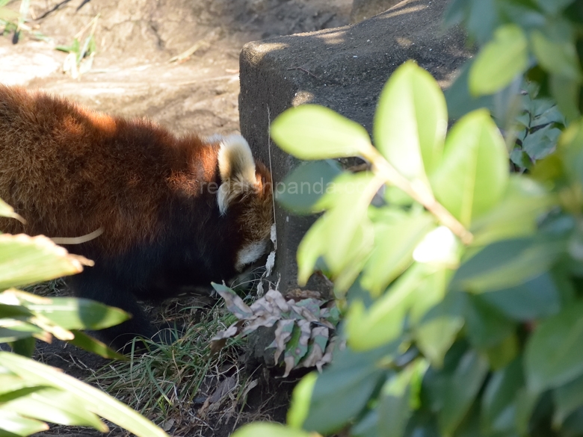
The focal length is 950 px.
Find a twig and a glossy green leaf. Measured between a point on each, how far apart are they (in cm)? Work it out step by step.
Twig: pixel (418, 194), depth ~ 59.8 cm
Glossy green leaf: pixel (411, 121), depth ~ 60.3 cm
Gap across the image ~ 4.7 cm
Depth gap = 60.3 - 59.8 = 0.5 cm
Total distance = sqrt(gap across the image**2 + depth gap**2) = sqrt(4.7**2 + 0.5**2) = 4.7 cm
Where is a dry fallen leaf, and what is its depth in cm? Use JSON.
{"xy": [290, 326], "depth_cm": 106.2}
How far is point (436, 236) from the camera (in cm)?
59.9
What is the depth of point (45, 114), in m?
1.316
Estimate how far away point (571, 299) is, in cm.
58.8
